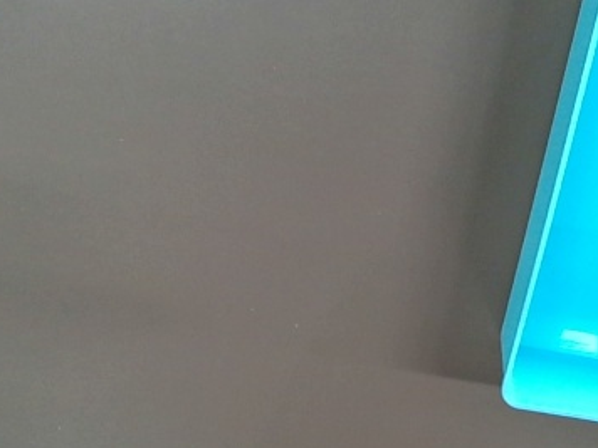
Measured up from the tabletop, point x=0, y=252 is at 0.000 metres.
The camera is 0.539 metres above the tabletop.
